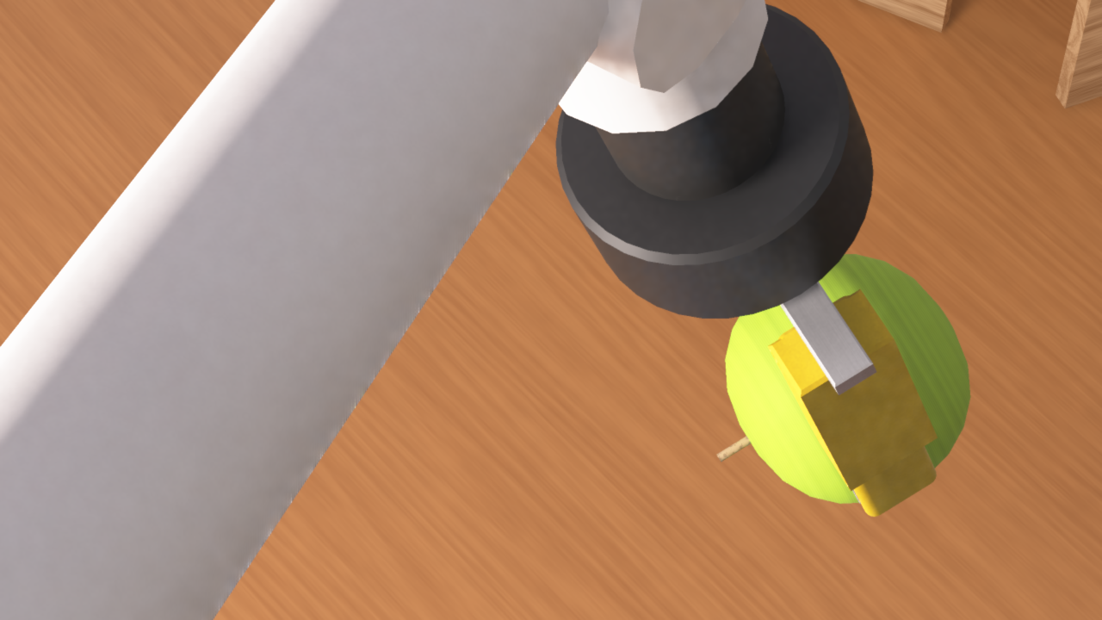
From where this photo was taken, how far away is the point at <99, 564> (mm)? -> 447 mm
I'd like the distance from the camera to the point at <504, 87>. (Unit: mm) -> 532 mm
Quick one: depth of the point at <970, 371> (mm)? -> 1987 mm
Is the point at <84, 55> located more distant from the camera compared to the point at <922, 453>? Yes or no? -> yes
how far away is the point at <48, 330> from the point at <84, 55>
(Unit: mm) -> 1693 mm
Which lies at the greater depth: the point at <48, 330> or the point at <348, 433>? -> the point at <348, 433>
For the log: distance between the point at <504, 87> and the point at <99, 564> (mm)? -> 130 mm
